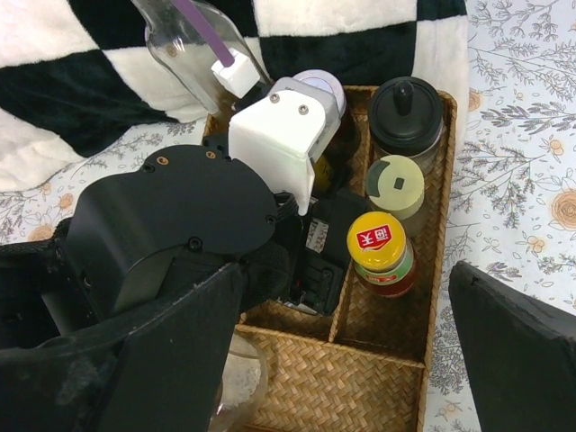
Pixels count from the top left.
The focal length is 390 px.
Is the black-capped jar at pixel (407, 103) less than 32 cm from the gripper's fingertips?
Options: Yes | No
Yes
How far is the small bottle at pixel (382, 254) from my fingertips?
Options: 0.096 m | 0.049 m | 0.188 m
0.096 m
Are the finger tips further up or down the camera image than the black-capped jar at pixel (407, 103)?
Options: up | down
down
